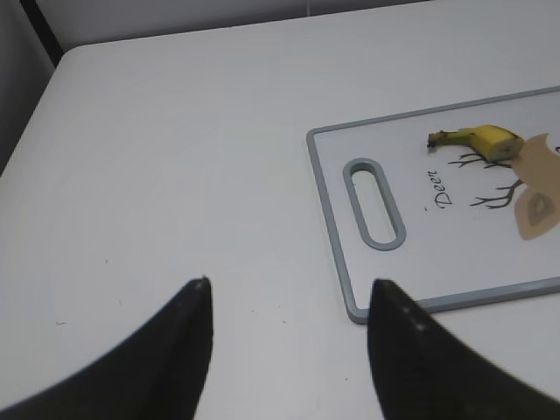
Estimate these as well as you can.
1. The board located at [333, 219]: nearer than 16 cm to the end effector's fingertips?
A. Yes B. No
B. No
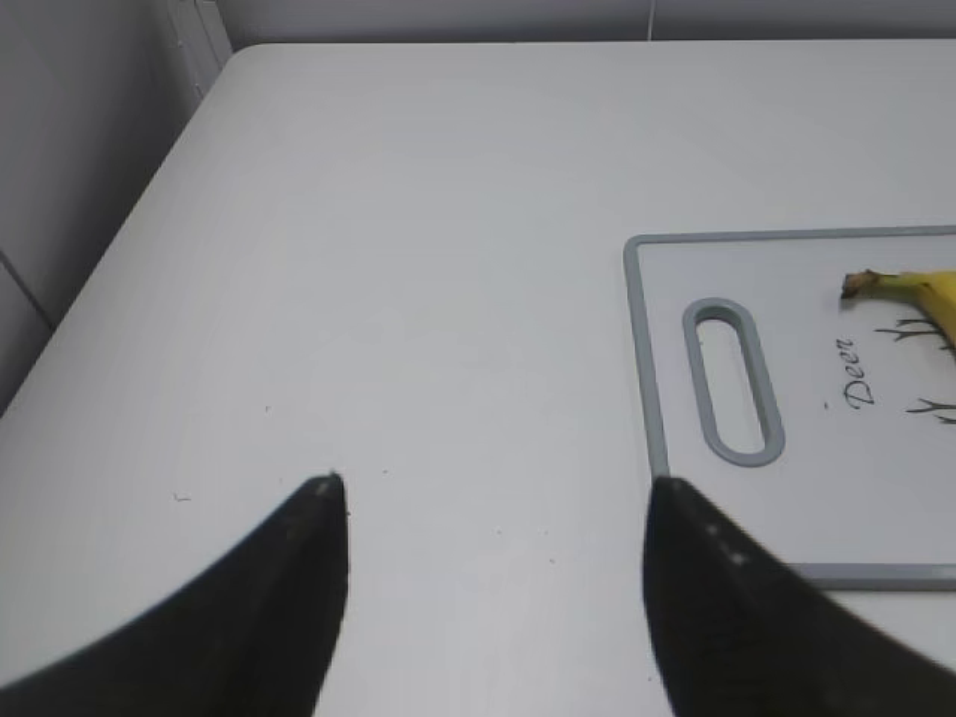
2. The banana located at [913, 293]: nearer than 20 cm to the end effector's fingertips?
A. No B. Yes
A. No
